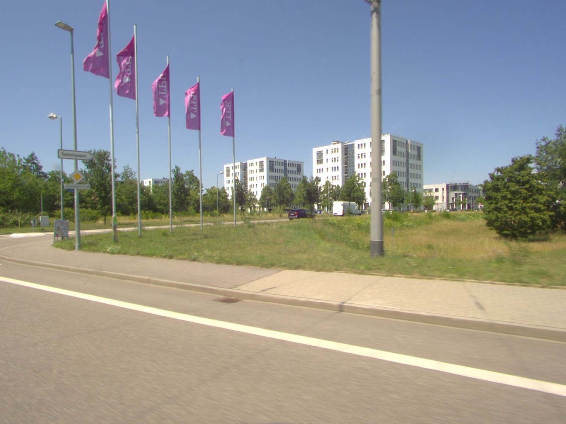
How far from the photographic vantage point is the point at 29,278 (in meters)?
8.46

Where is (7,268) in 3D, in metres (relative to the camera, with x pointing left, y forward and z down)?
(8.23, 10.08, 1.62)

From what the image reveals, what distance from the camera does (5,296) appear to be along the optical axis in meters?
6.56

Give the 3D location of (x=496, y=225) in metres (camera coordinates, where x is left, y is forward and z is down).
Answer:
(-22.42, 37.34, 1.37)

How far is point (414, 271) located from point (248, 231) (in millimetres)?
16909

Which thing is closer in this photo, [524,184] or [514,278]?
[514,278]

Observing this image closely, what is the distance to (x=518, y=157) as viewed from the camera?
36772 millimetres

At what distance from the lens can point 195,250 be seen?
515 inches

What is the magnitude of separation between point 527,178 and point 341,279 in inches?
1417

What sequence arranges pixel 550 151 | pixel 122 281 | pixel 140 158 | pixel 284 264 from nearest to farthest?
pixel 122 281
pixel 284 264
pixel 140 158
pixel 550 151

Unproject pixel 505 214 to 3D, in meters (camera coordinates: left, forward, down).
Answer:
(-22.62, 36.15, 0.27)

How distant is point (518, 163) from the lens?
36858 millimetres

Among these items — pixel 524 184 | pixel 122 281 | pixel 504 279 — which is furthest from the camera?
pixel 524 184

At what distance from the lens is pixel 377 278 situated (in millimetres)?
7717

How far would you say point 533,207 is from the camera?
35.7 metres

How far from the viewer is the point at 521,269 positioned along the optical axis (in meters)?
7.80

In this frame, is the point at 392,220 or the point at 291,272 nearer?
the point at 291,272

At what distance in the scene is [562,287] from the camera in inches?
253

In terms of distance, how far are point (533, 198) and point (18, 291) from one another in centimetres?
4151

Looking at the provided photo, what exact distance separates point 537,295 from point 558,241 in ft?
129

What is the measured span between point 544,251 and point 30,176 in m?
52.7

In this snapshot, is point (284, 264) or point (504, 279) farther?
point (284, 264)

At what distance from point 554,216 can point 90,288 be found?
4106 cm
